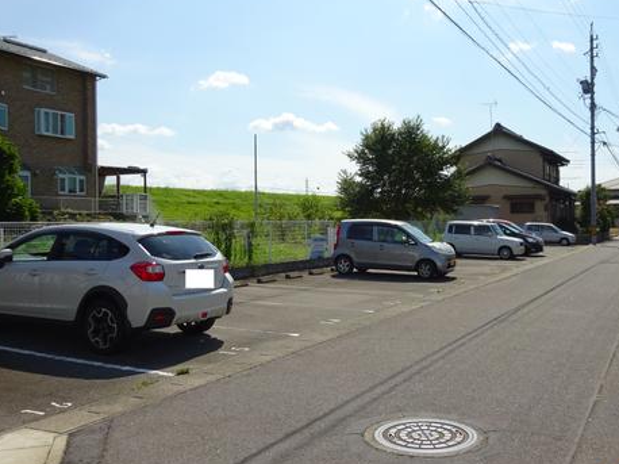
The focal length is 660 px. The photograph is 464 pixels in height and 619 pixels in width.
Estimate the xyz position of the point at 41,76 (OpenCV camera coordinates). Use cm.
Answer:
(-1400, -815, 3556)

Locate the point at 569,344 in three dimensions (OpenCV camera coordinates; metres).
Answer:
(3.46, 1.49, 8.58)

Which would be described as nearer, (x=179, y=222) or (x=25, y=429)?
(x=25, y=429)

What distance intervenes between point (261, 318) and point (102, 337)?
11.5 feet

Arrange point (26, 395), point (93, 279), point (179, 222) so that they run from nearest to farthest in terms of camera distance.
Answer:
point (26, 395)
point (93, 279)
point (179, 222)

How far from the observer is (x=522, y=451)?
15.2 ft

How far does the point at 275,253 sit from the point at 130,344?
11.1 metres

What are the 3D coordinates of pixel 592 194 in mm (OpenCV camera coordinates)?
(19165, -2555, 43379)

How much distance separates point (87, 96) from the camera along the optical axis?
37803 mm

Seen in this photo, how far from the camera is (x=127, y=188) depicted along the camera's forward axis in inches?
2382

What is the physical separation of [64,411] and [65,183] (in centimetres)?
3192

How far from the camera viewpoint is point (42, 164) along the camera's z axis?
3496 cm

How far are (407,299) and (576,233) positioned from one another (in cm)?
3722

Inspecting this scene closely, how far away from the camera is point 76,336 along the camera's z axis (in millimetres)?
9278

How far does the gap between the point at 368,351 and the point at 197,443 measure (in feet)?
12.1

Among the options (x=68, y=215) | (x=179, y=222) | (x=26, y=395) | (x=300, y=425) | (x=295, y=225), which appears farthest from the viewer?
(x=68, y=215)

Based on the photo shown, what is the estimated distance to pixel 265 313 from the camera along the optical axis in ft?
38.6

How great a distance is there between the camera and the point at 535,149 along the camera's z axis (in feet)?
173

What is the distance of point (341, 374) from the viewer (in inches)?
280

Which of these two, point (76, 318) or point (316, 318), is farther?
point (316, 318)

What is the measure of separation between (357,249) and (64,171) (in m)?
21.9

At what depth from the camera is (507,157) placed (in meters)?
54.1
